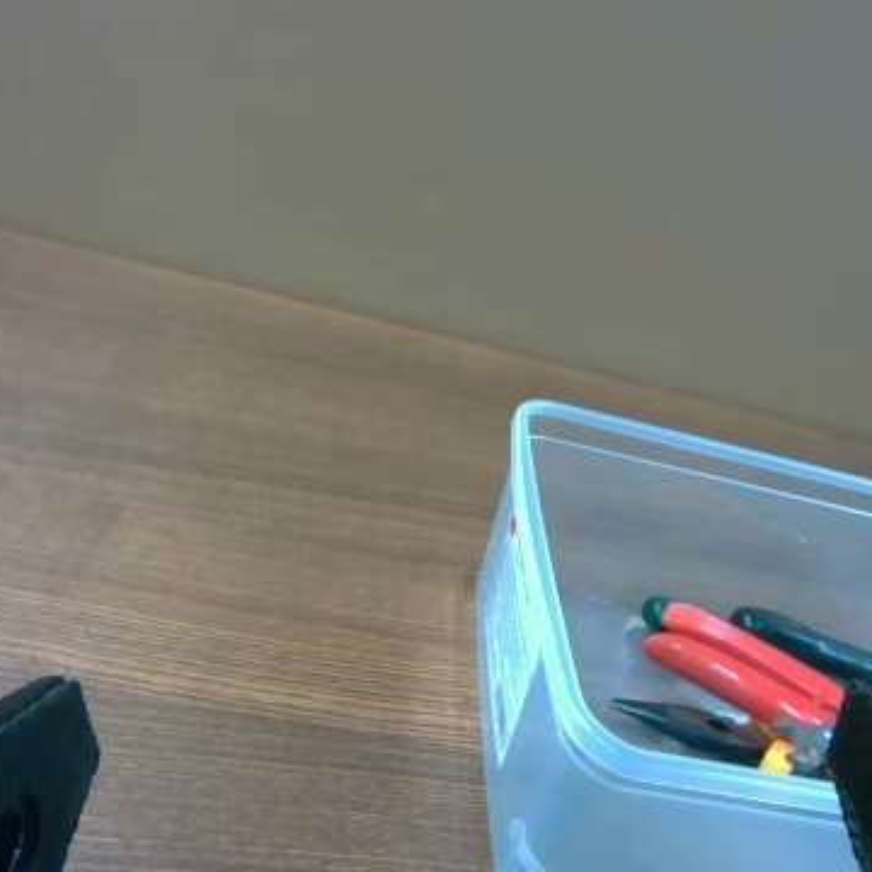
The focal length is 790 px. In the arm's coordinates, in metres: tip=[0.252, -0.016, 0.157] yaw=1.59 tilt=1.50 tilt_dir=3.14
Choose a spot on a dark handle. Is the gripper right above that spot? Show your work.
Dark handle: pixel (832, 655)
Spot straight below the gripper: below the picture
Error right in the picture ≈ 0.218 m
Error up in the picture ≈ 0.198 m
Picture right, in the arm's axes = (cos(yaw), sin(yaw)) = (cos(1.59), sin(1.59)) = (-0.019, 1.000)
Picture up, in the arm's axes = (-sin(yaw), cos(yaw)) = (-1.000, -0.019)
Move = error right * picture right + error up * picture up = 0.218 * (-0.019, 1.000) + 0.198 * (-1.000, -0.019) = (-0.202, 0.214) m
Target = tip + move = (0.252, -0.016) + (-0.202, 0.214) = (0.050, 0.198) m
Distance to move = sqrt((-0.202)^2 + 0.214^2) = 0.294 m
Lined up (within 0.02 m)? 0.294 >= 0.02, so no
